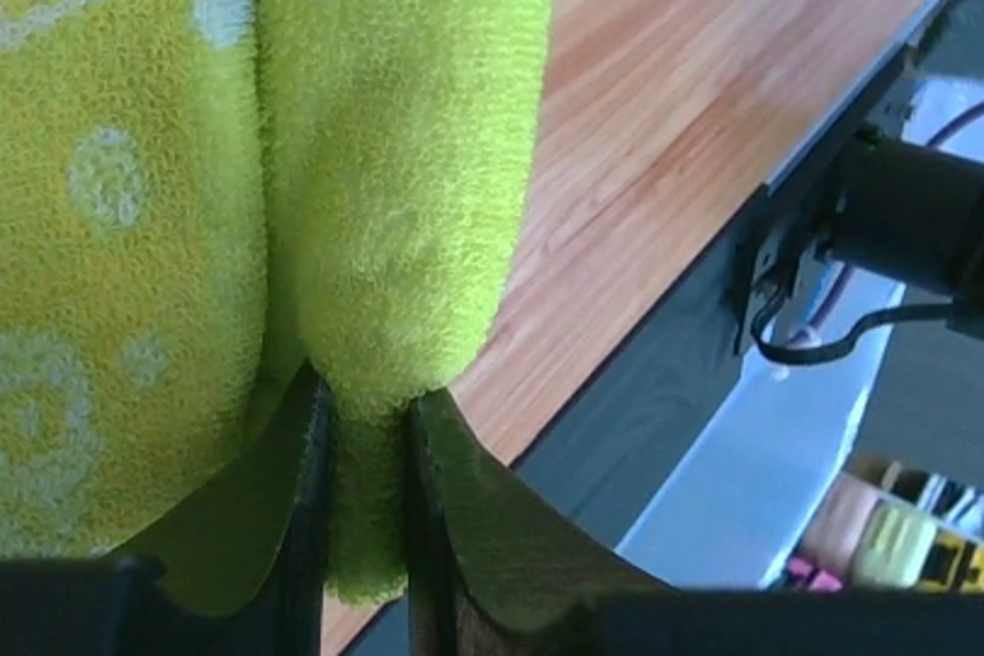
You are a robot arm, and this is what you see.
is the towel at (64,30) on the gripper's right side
No
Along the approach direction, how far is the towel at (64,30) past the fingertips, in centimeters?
2.0
